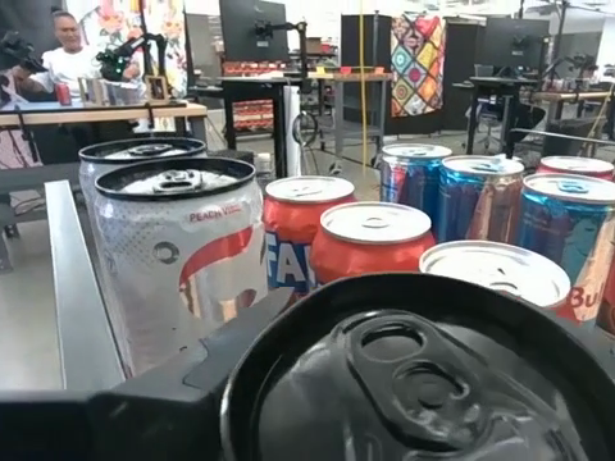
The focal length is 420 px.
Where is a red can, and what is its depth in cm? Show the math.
Position in the image: (374, 237)
Edges: (313, 247), (430, 230)
Size in the image = sqrt((430 - 313)**2 + (247 - 230)**2) = 118 px
Actual size ~ 5.5 cm
Depth = focal length * actual size / size in the image = 420 * 5.5 / 118 = 19.6 cm
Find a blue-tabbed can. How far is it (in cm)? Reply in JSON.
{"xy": [572, 213], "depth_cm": 20.8}
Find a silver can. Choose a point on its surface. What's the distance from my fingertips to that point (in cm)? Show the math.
Where the fingertips would meet: pixel (393, 306), depth ~ 11.0 cm
Silver can: pixel (178, 209), depth ~ 12.7 cm
Ahead = object depth - fingertip depth = 12.7 - 11.0 = 1.7 cm
Right of the fingertips ~ -6.4 cm
Down from the fingertips ~ -2.7 cm
Straight-line distance = sqrt(ahead**2 + right**2 + down**2) = sqrt(1.7**2 + (-6.4)**2 + (-2.7)**2) = 7.2 cm
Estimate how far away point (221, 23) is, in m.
2.746
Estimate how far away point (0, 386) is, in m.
1.501
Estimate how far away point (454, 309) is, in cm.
9.3
